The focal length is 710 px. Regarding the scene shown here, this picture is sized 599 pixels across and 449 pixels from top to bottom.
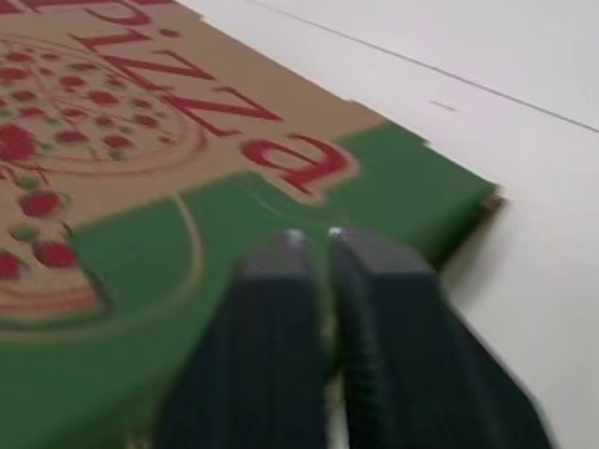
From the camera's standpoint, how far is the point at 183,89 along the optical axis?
23.9 cm

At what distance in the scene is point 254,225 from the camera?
0.184 meters

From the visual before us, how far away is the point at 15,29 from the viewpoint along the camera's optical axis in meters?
0.243

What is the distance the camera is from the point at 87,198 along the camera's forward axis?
0.174 metres

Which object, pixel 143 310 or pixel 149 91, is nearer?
pixel 143 310

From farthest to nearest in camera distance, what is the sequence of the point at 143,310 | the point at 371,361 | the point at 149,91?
the point at 149,91 > the point at 143,310 > the point at 371,361

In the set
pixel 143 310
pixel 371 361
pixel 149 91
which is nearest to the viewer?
pixel 371 361

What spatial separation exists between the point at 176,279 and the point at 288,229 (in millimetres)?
39

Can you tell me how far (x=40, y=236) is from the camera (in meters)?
0.157

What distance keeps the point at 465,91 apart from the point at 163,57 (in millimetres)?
156

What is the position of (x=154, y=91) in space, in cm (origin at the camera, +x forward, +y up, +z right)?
(23.3, 4.4, -4.9)

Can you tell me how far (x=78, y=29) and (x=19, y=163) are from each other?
99mm

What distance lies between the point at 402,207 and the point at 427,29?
193 millimetres

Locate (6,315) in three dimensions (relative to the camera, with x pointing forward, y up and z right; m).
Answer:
(0.135, -0.018, -0.057)

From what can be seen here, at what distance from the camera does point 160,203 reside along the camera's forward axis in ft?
0.594

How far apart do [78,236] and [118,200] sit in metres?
0.019

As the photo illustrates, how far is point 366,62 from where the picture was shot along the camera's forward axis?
14.00 inches

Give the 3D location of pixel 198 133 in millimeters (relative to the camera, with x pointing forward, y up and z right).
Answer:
(217, 28, -32)

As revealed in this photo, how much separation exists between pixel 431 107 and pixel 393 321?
27.4 cm

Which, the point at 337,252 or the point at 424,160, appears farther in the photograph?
the point at 424,160

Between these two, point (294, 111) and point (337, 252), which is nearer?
point (337, 252)

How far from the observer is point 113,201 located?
0.575ft

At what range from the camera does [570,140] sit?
32.3 cm
